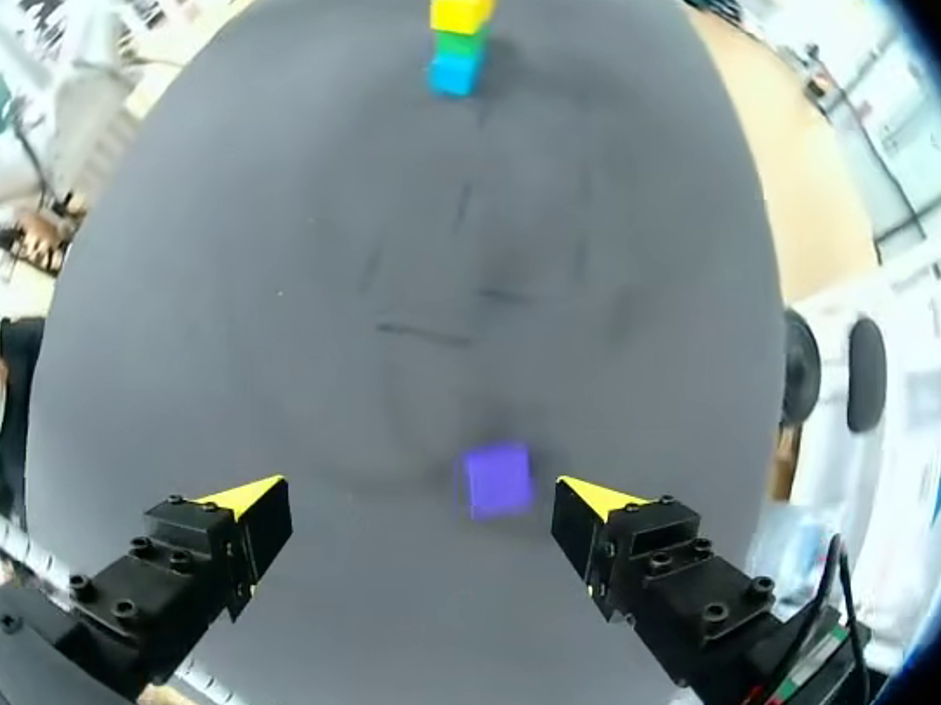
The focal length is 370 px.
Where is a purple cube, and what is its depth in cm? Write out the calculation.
Location: (497, 480)
Edge pixels: (466, 485), (532, 476)
Size in the image = sqrt((532 - 466)^2 + (485 - 476)^2) = 67 px
Real size ≈ 3.2 cm
Distance from the camera = focal length * real size / size in the image = 370 * 3.2 / 67 = 17.7 cm
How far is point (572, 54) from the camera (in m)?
0.256
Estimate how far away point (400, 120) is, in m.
0.237
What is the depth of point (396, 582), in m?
0.187
